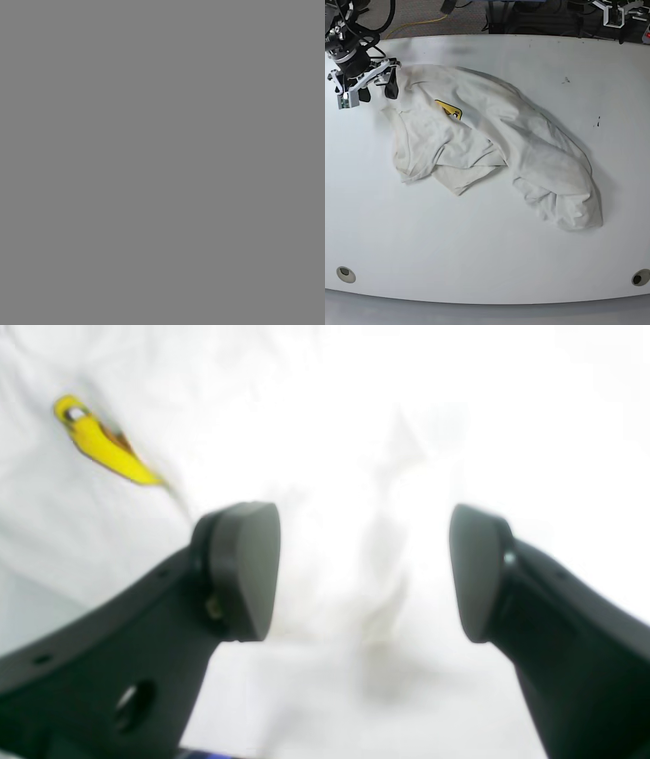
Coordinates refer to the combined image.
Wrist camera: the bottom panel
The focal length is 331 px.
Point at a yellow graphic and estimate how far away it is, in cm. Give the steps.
Location: (100, 443)
Opposite edges: (94, 461), (118, 432)
Span in the image = √((118 - 94)² + (461 - 432)²) = 38 px
Actual span ≈ 2.2 cm
Depth = focal length · actual span / span in the image = 331 · 2.2 / 38 = 19.2 cm
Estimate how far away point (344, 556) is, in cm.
19.1
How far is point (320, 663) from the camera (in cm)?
19.6
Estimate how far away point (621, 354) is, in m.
0.17
